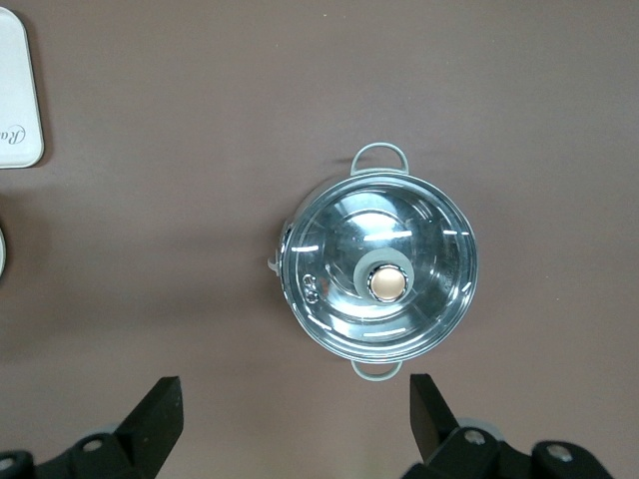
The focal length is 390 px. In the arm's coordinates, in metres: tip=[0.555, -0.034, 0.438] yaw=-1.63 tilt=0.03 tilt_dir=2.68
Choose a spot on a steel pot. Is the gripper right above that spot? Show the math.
Steel pot: at (373, 263)
Going straight down, the gripper lands at: (314, 246)
Gap right in the picture ≈ 0.068 m
Gap up in the picture ≈ -0.005 m
Picture right, in the arm's axes = (cos(yaw), sin(yaw)) = (cos(-1.63), sin(-1.63)) = (-0.059, -0.998)
Picture up, in the arm's axes = (-sin(yaw), cos(yaw)) = (0.998, -0.059)
Move = gap right × picture right + gap up × picture up = 0.068 × (-0.059, -0.998) + (-0.005) × (0.998, -0.059) = (-0.009, -0.068) m
Target = tip + move = (0.555, -0.034) + (-0.009, -0.068) = (0.546, -0.102) m
Distance to move = √((-0.009)² + (-0.068)²) = 0.069 m
Lined up (within 0.02 m)? 0.069 ≥ 0.02, so no
